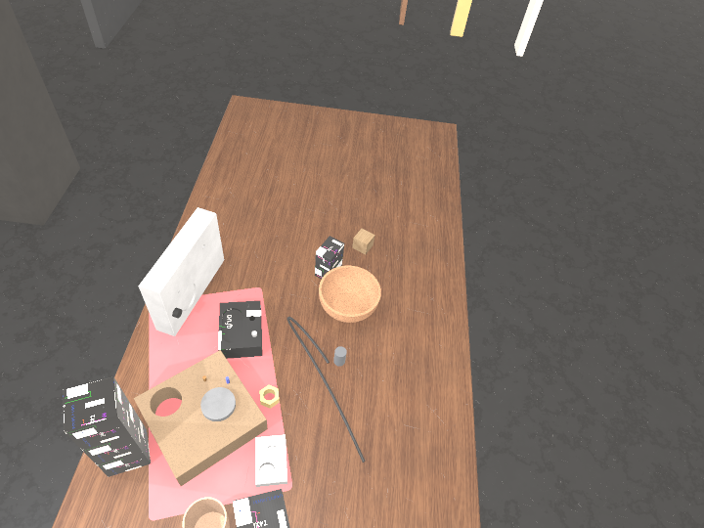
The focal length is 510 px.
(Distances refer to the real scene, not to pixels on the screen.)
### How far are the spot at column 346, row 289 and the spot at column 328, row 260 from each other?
approximately 7.8 cm

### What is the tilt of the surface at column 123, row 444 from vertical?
approximately 0 deg

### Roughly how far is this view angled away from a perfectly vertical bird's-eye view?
approximately 39 deg

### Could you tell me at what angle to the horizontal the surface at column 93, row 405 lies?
approximately 0 deg

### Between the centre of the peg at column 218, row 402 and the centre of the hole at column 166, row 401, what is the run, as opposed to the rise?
approximately 8.6 cm

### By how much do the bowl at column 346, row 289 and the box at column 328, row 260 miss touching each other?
approximately 0.8 cm

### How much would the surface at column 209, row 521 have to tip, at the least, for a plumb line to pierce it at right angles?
approximately 0 deg

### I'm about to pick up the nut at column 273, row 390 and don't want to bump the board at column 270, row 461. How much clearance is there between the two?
approximately 5.2 cm

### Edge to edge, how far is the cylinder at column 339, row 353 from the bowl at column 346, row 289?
approximately 5.3 cm

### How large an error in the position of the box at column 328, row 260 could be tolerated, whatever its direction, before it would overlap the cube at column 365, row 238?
approximately 5.9 cm

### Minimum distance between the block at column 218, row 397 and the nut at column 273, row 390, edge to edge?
approximately 1.3 cm

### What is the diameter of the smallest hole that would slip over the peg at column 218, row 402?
approximately 5.5 cm

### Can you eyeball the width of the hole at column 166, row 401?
approximately 5.0 cm

